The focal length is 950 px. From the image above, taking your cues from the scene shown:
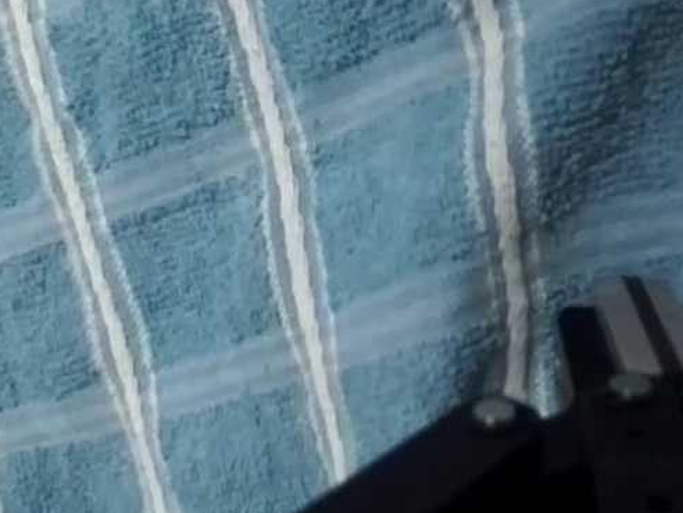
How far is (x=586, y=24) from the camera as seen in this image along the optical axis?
0.172 meters

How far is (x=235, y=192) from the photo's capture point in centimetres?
21.9

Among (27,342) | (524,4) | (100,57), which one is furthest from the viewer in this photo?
(27,342)

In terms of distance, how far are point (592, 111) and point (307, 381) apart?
3.37 inches

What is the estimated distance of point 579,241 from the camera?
18.2 centimetres

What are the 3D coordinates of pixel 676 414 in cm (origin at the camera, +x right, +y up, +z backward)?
(4.1, -1.9, -11.3)

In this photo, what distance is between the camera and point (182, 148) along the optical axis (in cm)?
22.4

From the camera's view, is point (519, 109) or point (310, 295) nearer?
point (519, 109)

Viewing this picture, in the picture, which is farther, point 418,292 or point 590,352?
point 418,292

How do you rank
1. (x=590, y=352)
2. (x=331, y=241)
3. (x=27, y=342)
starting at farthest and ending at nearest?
(x=27, y=342)
(x=331, y=241)
(x=590, y=352)

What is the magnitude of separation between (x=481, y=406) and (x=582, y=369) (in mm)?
19

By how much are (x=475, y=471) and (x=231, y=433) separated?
127 mm

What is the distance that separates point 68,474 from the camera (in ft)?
0.837

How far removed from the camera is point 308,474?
0.215 m

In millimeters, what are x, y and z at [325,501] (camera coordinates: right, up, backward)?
(-1, -27, -106)

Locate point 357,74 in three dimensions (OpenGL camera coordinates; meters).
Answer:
(0.004, 0.038, -0.198)

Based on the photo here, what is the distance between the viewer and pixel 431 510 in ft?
0.335

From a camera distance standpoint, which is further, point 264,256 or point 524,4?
point 264,256

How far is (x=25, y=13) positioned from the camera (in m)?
0.240

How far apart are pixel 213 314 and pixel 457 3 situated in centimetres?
9.2

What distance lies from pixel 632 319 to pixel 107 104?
0.466 ft

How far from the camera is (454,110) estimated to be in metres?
0.186

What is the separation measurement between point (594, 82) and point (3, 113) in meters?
0.151
